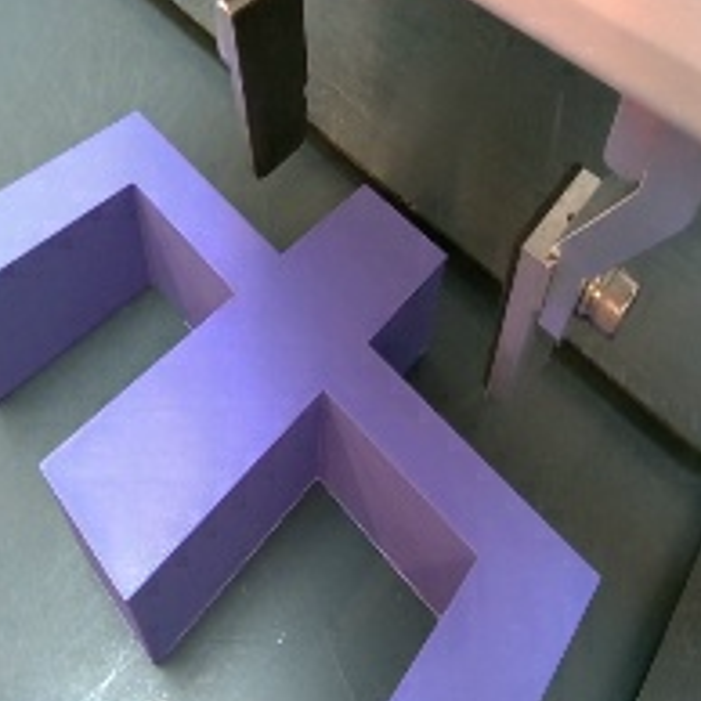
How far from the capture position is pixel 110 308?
169 mm

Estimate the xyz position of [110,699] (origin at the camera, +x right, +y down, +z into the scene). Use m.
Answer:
(-0.052, 0.057, 0.120)

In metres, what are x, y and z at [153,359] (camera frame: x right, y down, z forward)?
(-0.057, 0.002, 0.164)

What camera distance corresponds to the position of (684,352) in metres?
0.16

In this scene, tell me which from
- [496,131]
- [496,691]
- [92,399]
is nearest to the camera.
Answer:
[496,691]

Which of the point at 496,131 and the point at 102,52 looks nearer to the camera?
the point at 496,131

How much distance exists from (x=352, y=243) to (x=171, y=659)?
88 millimetres

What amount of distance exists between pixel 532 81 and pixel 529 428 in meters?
0.08

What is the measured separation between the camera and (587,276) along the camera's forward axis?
104mm

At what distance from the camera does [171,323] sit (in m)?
0.17

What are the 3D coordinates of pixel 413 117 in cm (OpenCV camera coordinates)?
(2.2, -6.0, 19.3)

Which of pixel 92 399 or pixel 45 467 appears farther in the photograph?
pixel 92 399

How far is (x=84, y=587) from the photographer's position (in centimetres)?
13.1

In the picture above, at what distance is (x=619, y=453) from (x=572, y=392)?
19 mm

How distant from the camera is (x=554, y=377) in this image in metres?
0.17

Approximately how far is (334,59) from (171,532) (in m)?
0.15

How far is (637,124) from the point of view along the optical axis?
8.8 cm

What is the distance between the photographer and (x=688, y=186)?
8.4 centimetres

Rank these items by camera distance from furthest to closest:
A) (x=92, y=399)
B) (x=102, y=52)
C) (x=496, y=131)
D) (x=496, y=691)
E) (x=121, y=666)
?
(x=102, y=52), (x=496, y=131), (x=92, y=399), (x=121, y=666), (x=496, y=691)

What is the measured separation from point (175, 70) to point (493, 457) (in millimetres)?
174

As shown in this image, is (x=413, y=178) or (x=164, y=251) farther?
(x=413, y=178)

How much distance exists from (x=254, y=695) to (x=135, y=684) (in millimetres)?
26

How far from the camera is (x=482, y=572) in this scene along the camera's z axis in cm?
11.0
